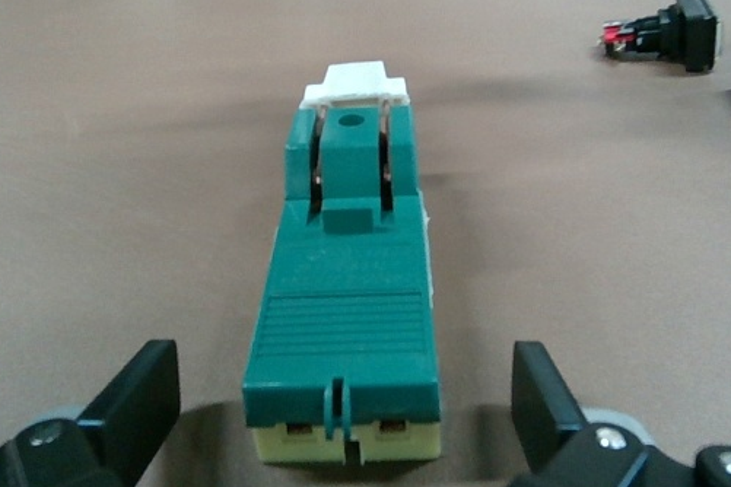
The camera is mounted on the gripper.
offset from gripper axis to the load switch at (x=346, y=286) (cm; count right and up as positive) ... [+0.2, +3.2]
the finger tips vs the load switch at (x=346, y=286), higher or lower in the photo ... lower
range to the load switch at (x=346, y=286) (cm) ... 14.4
